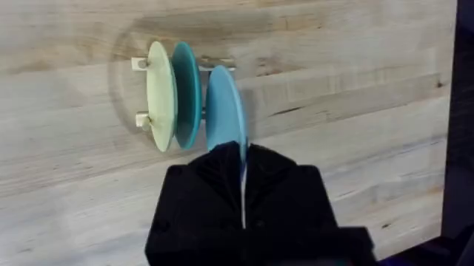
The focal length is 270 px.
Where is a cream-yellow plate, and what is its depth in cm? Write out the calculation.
Location: (161, 92)
Opposite edges: (158, 42), (165, 151)
Size in the image = √((165 - 158)² + (151 - 42)²) = 109 px
Actual size ≈ 10.6 cm
Distance from the camera = focal length · actual size / size in the image = 270 · 10.6 / 109 = 26.3 cm
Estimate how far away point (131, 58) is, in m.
0.316
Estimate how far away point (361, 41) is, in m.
0.423
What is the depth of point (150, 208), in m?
0.375
